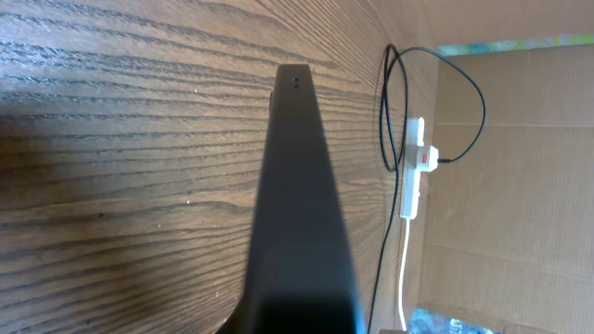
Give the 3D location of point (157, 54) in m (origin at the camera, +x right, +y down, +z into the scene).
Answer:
(-0.064, -0.052, 0.137)

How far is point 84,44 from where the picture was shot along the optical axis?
11.2 cm

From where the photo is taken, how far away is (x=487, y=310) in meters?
0.879

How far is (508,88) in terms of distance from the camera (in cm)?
86.9

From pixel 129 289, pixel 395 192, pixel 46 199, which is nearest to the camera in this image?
pixel 46 199

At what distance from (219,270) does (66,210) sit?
0.312 ft

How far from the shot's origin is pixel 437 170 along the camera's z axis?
95.9 centimetres

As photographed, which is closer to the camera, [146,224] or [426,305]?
[146,224]

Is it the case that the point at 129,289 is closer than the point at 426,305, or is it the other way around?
the point at 129,289

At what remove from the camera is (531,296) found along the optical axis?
0.825 meters

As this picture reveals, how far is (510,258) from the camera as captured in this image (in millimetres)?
851

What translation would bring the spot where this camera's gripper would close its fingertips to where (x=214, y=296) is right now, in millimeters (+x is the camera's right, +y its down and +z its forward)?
(-49, 45, 87)

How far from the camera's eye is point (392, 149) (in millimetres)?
518

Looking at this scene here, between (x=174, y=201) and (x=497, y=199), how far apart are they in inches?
38.13

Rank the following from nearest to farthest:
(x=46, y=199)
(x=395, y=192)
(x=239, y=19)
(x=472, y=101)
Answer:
(x=46, y=199), (x=239, y=19), (x=395, y=192), (x=472, y=101)

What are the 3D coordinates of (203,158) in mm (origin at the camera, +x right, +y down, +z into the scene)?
(-52, -5, 166)

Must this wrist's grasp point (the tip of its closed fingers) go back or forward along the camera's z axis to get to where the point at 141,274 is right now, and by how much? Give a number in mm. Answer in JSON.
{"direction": "forward", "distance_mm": 45}

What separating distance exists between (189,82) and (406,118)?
0.518m

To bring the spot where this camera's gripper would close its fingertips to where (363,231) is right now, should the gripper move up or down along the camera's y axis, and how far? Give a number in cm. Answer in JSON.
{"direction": "down", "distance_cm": 5.6}

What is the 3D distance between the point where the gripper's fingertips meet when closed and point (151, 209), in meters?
0.083

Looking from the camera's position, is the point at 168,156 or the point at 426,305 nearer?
the point at 168,156

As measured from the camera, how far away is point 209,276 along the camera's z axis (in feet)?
0.582

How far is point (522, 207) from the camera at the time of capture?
84.0cm

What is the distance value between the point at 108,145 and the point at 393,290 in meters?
0.647

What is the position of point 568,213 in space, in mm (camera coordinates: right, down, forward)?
(714, 122, 787)

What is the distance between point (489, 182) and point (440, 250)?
0.842 ft
